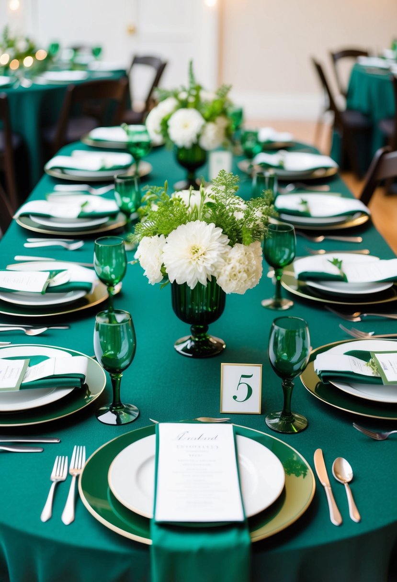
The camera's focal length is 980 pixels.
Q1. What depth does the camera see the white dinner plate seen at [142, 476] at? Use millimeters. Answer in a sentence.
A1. Along the camera's viewing axis, the white dinner plate seen at [142, 476] is 1382 millimeters out.

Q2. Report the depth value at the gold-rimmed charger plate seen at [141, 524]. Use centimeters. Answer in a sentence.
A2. The distance from the camera to the gold-rimmed charger plate seen at [141, 524] is 131 centimeters.

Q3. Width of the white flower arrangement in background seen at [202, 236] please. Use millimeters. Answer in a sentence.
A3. The true width of the white flower arrangement in background seen at [202, 236] is 224 millimeters.

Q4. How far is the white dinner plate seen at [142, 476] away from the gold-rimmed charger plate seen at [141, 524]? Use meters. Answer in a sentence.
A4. The direct distance between the white dinner plate seen at [142, 476] and the gold-rimmed charger plate seen at [141, 524] works out to 0.09 meters.

